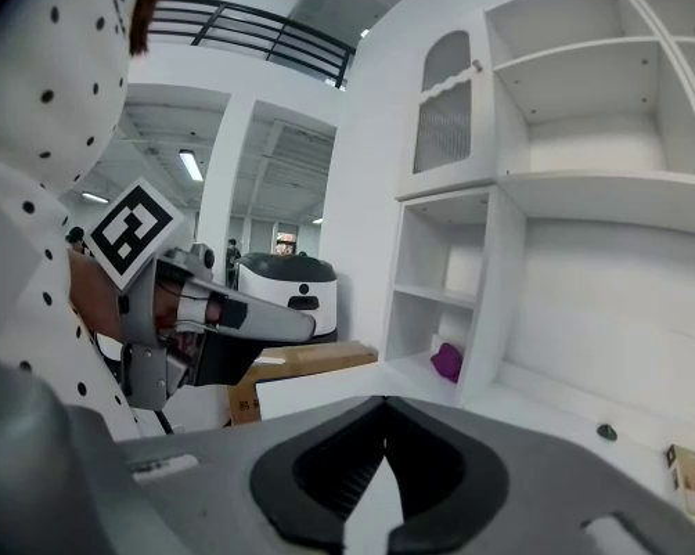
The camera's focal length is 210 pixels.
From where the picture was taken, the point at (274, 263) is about 101 centimeters away.
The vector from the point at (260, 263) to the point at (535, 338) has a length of 111 centimeters.
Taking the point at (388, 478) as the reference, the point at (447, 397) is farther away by 19 centimeters.
